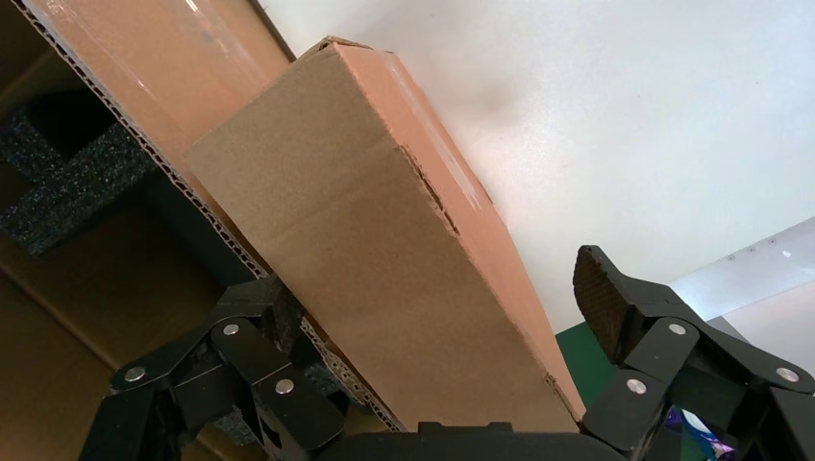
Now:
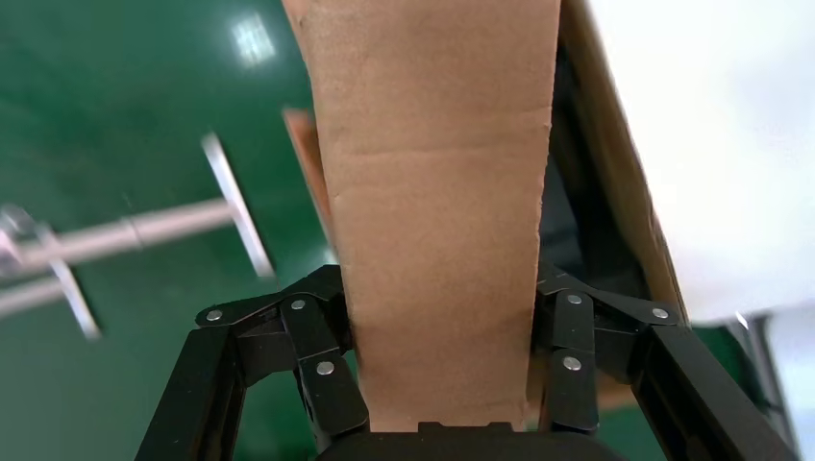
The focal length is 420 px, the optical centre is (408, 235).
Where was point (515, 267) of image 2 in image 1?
moved
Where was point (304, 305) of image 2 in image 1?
on the gripper
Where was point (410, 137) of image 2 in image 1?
moved
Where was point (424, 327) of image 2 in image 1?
moved
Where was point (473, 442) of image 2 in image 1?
on the gripper
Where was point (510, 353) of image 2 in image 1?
moved
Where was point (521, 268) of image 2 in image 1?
moved
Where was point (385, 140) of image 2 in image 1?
moved
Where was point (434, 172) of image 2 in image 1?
moved
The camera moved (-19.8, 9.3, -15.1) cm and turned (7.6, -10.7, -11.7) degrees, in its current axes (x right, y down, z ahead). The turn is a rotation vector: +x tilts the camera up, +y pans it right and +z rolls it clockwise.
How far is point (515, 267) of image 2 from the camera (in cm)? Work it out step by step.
Same point in image 1: it moved, so can't triangulate
Depth ≈ 11.9 cm
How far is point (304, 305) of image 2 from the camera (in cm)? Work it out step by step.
Same point in image 1: it moves with the camera, so can't triangulate
Depth ≈ 12.1 cm
